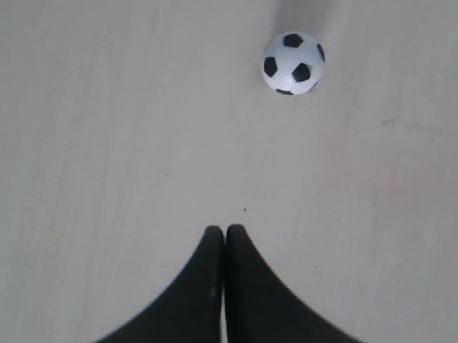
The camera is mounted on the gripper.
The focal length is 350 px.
where's the soccer ball from the tool tip, lateral vertical and depth
In centimeters, please. A rough figure will do. Say it as you would aloud.
Four centimetres right; five centimetres up; nine centimetres forward
